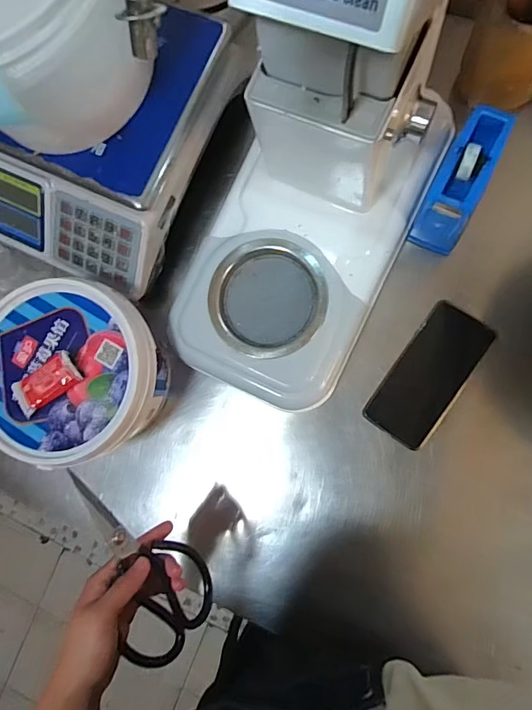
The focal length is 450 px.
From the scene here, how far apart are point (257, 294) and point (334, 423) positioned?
18.1 cm

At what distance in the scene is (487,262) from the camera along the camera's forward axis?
0.780 metres

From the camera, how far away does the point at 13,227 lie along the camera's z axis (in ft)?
1.883

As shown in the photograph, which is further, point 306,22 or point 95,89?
point 95,89

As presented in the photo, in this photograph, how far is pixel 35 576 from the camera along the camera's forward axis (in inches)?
53.05

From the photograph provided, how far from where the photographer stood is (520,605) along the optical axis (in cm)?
49.5

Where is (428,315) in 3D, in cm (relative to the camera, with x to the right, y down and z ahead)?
(19.3, -4.7, 53.2)

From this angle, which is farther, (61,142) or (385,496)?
(385,496)

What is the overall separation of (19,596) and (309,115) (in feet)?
5.020

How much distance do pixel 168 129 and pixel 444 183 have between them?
30.6cm

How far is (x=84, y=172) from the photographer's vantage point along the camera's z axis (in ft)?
1.638

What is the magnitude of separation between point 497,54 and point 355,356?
13.44 inches

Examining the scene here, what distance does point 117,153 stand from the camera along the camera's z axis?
49.7 centimetres

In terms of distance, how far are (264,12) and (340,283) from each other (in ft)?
0.868

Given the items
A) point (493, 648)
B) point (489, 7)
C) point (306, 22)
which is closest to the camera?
point (306, 22)

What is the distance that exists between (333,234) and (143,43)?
13.45 inches

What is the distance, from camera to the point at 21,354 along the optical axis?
0.496m

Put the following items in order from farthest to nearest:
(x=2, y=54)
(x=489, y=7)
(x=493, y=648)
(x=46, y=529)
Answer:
(x=46, y=529) → (x=493, y=648) → (x=489, y=7) → (x=2, y=54)

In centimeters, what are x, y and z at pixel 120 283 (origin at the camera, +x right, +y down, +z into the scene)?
(-17.8, -8.8, 55.0)

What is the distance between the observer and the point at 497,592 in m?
0.505

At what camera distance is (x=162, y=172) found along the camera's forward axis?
493 millimetres

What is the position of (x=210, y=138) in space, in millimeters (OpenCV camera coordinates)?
(-67, -265, 549)

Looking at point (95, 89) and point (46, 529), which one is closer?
point (95, 89)
